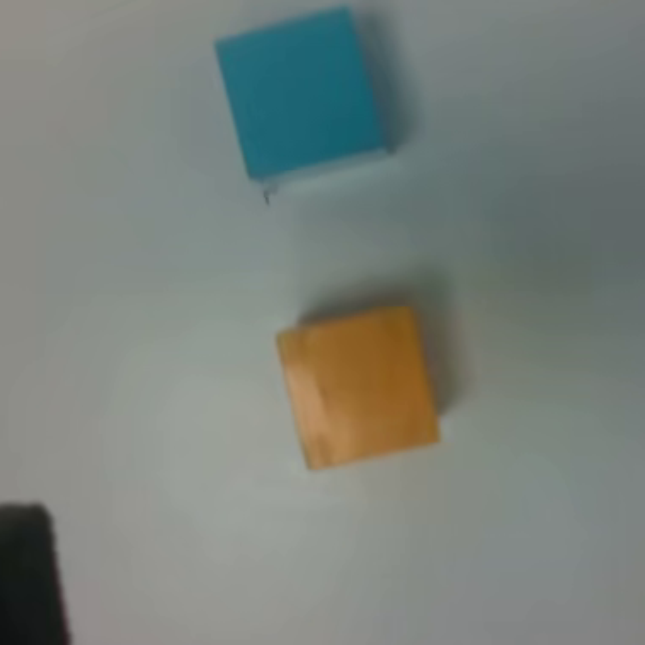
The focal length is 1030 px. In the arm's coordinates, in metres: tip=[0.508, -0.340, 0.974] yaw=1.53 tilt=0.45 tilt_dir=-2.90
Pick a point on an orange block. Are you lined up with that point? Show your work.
Orange block: pixel (356, 368)
Spot straight below the gripper: (450, 391)
Offset right in the picture ≈ -0.026 m
Offset up in the picture ≈ 0.010 m
Picture right, in the arm's axes = (cos(yaw), sin(yaw)) = (cos(1.53), sin(1.53)) = (0.041, 0.999)
Picture up, in the arm's axes = (-sin(yaw), cos(yaw)) = (-0.999, 0.041)
Move = offset right × picture right + offset up × picture up = -0.026 × (0.041, 0.999) + 0.010 × (-0.999, 0.041) = (-0.011, -0.026) m
Target = tip + move = (0.508, -0.340) + (-0.011, -0.026) = (0.497, -0.366) m
Distance to move = √((-0.011)² + (-0.026)²) = 0.028 m
Lined up (within 0.02 m)? 0.028 ≥ 0.02, so no
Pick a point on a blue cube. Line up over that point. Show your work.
Blue cube: pixel (302, 104)
Spot straight below the gripper: (450, 391)
Offset right in the picture ≈ -0.042 m
Offset up in the picture ≈ 0.087 m
Picture right, in the arm's axes = (cos(yaw), sin(yaw)) = (cos(1.53), sin(1.53)) = (0.041, 0.999)
Picture up, in the arm's axes = (-sin(yaw), cos(yaw)) = (-0.999, 0.041)
Move = offset right × picture right + offset up × picture up = -0.042 × (0.041, 0.999) + 0.087 × (-0.999, 0.041) = (-0.089, -0.038) m
Target = tip + move = (0.508, -0.340) + (-0.089, -0.038) = (0.419, -0.378) m
Distance to move = √((-0.089)² + (-0.038)²) = 0.097 m
Lined up before the move (within 0.02 m)? 0.097 ≥ 0.02, so no
